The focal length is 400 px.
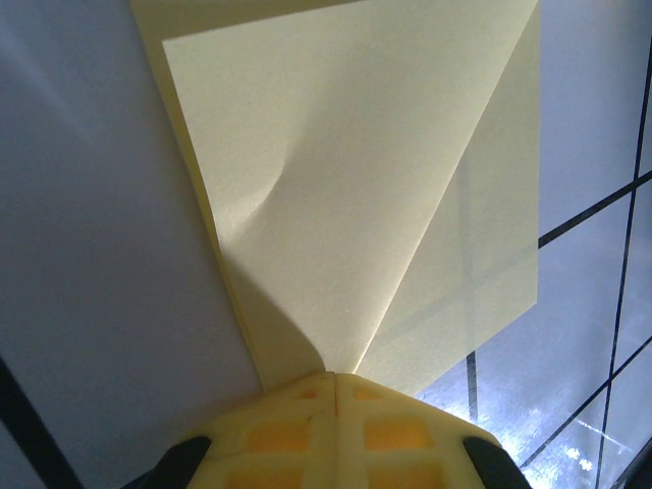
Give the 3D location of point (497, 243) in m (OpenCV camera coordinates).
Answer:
(0.051, -0.001, 0.117)

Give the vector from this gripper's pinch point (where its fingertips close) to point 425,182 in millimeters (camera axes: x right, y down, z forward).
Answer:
(22, -49, 1)

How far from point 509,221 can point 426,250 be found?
0.03 m

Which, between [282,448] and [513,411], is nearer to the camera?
[282,448]

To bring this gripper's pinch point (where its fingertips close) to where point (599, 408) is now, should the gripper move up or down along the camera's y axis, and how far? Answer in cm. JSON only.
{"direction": "down", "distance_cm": 4.6}

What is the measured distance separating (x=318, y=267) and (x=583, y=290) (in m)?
0.13

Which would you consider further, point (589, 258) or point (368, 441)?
point (589, 258)

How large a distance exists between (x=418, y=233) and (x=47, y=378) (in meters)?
0.08

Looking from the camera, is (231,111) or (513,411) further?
(513,411)

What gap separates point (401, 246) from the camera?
0.314 ft

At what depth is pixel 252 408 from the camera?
0.07 metres

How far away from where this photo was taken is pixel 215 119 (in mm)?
65

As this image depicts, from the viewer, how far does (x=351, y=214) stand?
0.09 meters

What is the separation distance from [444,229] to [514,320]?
0.05 m

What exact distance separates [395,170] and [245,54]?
0.04 meters

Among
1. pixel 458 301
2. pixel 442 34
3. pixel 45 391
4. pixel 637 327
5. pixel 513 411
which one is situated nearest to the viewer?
pixel 45 391

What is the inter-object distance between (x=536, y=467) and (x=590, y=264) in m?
0.09

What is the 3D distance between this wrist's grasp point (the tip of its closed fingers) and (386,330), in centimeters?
2.0

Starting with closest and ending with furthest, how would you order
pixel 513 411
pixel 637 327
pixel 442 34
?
pixel 442 34, pixel 513 411, pixel 637 327

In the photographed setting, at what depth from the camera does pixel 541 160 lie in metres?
0.12

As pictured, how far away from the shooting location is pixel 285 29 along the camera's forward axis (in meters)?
0.07

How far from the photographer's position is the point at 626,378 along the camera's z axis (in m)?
0.21

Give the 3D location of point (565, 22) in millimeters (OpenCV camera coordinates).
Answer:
(66, -61, 109)

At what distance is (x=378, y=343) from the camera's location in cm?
10.0

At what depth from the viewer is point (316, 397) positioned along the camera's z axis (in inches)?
3.09

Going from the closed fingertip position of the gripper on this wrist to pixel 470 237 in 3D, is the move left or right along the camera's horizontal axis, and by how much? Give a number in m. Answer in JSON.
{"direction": "right", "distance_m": 0.038}

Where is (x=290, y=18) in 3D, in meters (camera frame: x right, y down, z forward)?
(-0.006, -0.039, 0.068)
